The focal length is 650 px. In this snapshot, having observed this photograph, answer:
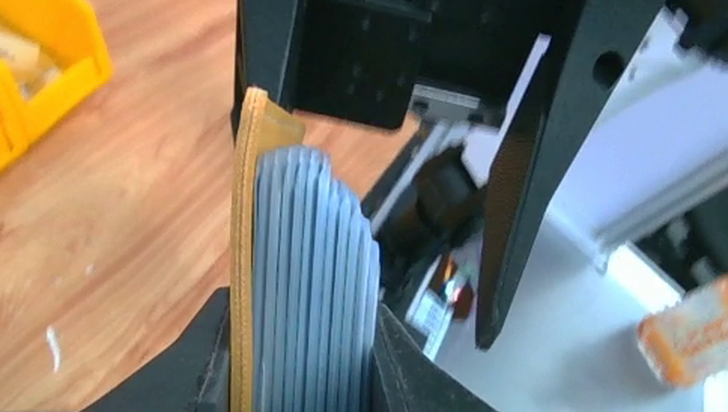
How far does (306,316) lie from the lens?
105 mm

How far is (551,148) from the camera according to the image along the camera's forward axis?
0.177 metres

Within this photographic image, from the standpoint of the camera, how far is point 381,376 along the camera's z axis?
0.098m

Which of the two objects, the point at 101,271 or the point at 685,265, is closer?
the point at 101,271

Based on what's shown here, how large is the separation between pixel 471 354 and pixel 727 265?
1822 mm

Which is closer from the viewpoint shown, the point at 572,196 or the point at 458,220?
the point at 458,220

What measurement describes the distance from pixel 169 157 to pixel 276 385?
1.760 ft

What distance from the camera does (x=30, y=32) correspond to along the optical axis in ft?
1.854

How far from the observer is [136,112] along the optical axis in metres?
0.612

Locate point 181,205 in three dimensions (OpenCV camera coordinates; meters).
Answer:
(-0.167, -0.001, 0.583)

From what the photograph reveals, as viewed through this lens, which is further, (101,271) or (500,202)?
(101,271)

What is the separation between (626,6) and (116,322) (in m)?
0.431

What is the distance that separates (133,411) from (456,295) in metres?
0.667

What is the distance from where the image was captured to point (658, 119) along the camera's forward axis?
0.843m

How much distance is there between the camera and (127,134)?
1.938 ft

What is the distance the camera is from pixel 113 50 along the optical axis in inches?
25.14

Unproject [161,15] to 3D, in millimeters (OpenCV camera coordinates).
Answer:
(-225, -211, 708)

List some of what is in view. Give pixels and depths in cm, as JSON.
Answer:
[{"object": "grey leaves", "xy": [313, 292], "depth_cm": 10.5}, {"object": "yellow cover", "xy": [247, 262], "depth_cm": 10.5}]
